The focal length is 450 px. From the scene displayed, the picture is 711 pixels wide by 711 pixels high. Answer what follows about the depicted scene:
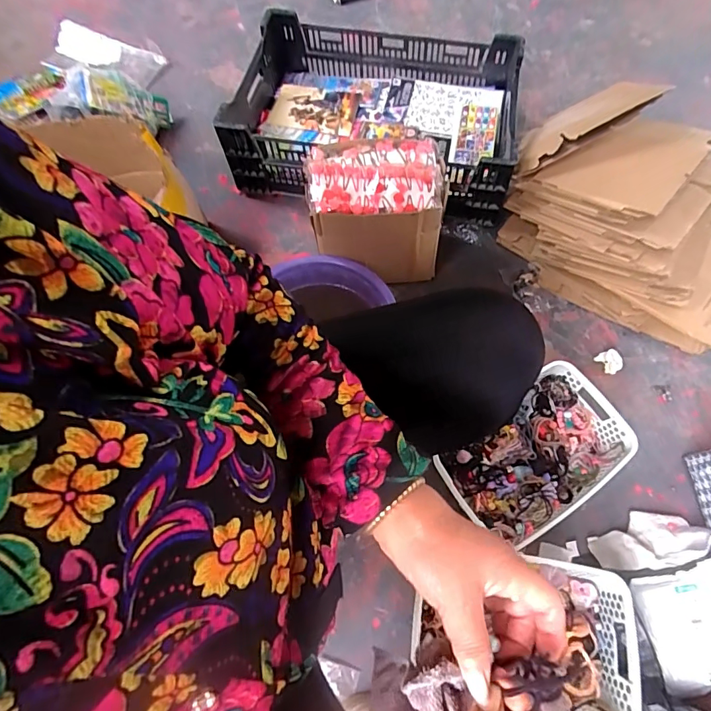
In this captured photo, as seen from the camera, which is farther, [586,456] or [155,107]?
[155,107]

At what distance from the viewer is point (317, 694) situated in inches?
16.42

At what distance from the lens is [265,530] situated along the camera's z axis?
0.247 metres

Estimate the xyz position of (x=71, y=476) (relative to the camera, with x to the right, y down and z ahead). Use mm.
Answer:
(-103, 44, 174)

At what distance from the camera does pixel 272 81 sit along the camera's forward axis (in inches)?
46.12

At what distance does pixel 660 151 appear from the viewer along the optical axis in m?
0.803

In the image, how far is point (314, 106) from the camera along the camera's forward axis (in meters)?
1.077

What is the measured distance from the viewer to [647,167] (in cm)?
82.8

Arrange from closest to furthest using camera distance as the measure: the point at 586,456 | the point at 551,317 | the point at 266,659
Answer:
the point at 266,659 < the point at 586,456 < the point at 551,317

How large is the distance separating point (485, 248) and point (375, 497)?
0.789m

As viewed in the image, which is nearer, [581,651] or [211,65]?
[581,651]

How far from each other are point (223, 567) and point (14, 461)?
0.343 ft

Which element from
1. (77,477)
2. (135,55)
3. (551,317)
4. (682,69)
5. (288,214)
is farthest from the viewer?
(135,55)

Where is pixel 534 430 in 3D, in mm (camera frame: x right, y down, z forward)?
(302, 125, 740)

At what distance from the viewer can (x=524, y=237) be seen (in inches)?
36.95

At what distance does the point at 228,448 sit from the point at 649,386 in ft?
2.846

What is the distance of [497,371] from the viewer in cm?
41.2

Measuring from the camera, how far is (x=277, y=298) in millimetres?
340

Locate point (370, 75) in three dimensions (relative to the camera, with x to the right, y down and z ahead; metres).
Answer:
(0.041, -0.703, 1.104)

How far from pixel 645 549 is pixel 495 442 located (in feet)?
0.969

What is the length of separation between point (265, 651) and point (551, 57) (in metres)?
1.485

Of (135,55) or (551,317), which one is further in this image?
(135,55)

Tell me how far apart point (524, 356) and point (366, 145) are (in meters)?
0.557
